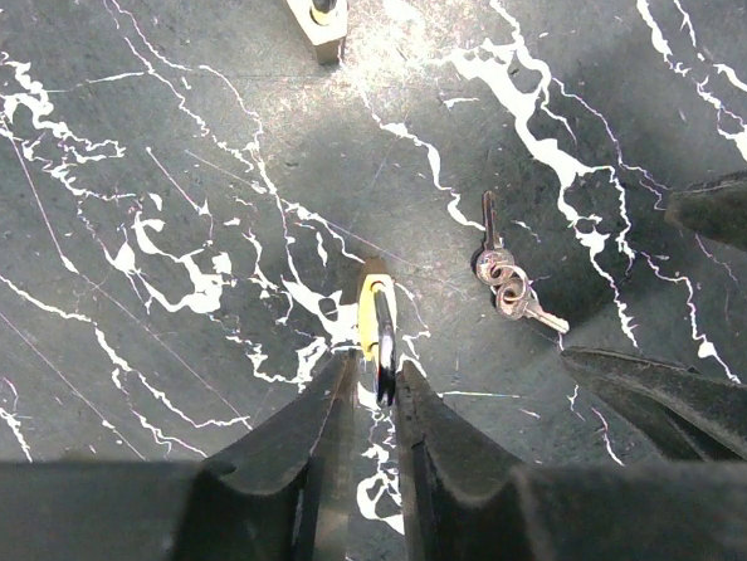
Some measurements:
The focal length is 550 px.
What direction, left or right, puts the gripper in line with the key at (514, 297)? I'm going with right.
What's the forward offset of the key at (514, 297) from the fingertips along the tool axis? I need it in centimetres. 4.8 cm forward.
